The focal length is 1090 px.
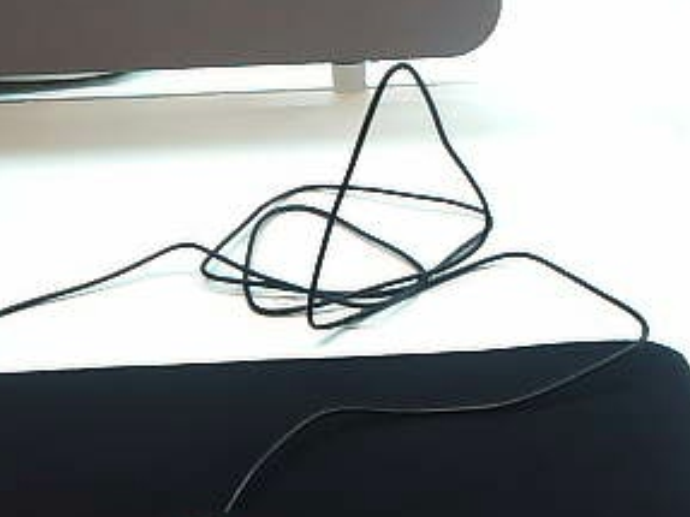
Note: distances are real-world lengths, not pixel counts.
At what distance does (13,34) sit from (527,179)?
0.36 meters

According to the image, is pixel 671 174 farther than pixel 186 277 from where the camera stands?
Yes

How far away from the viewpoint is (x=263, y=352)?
0.45 metres

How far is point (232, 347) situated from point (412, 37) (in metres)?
0.32

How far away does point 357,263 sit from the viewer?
0.52 meters

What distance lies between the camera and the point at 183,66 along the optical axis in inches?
28.80

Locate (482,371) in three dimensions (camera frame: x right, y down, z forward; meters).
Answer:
(0.053, 0.044, 0.419)

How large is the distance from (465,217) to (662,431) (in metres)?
0.20

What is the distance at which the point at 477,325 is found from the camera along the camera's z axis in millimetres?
455

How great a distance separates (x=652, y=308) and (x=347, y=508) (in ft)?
0.58

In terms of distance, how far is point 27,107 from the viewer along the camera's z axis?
29.64 inches

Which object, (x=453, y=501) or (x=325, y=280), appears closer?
(x=453, y=501)

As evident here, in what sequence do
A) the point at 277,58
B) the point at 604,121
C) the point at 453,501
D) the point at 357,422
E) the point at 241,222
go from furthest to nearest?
1. the point at 277,58
2. the point at 604,121
3. the point at 241,222
4. the point at 357,422
5. the point at 453,501

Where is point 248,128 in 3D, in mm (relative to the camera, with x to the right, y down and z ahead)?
(-60, -81, 684)

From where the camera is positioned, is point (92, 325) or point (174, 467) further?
point (92, 325)

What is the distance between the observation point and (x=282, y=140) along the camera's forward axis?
0.66 meters

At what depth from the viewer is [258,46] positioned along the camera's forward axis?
2.362 feet

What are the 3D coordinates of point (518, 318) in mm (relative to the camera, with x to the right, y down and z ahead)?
(73, 25, 459)

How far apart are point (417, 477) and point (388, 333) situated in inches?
3.95

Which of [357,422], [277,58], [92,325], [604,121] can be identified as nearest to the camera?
[357,422]

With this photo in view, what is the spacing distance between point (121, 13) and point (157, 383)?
1.188ft

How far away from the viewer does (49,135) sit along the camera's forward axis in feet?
2.30

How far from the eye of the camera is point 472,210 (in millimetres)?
557
